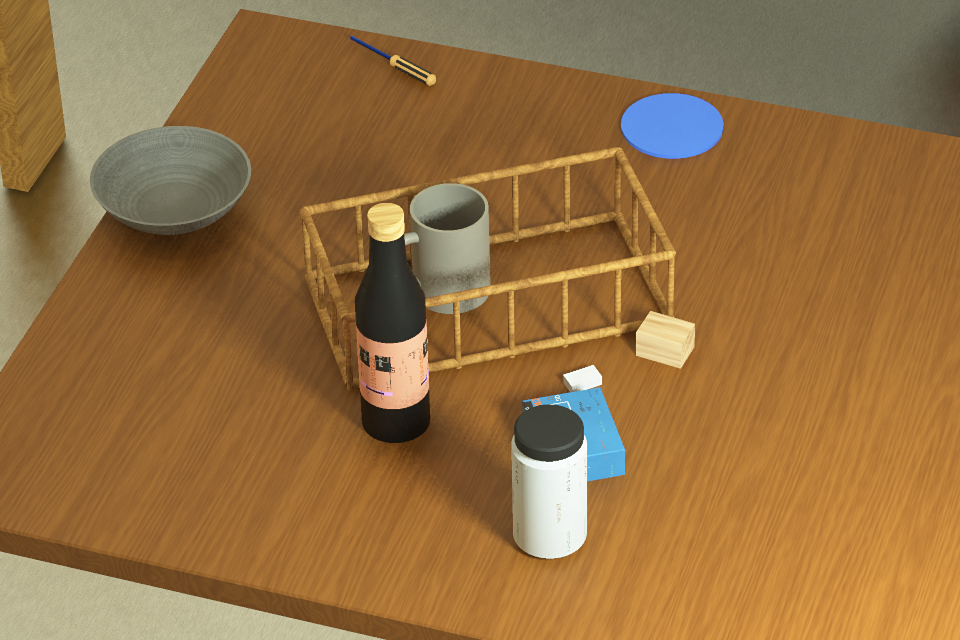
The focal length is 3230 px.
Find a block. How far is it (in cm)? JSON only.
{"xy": [665, 339], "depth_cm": 285.2}
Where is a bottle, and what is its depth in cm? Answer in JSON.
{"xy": [391, 335], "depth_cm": 271.7}
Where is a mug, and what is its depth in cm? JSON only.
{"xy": [450, 242], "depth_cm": 287.2}
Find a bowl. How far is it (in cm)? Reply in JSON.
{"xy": [170, 179], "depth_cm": 307.7}
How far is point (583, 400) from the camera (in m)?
2.789
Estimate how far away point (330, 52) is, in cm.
323.5
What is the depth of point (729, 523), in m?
2.714
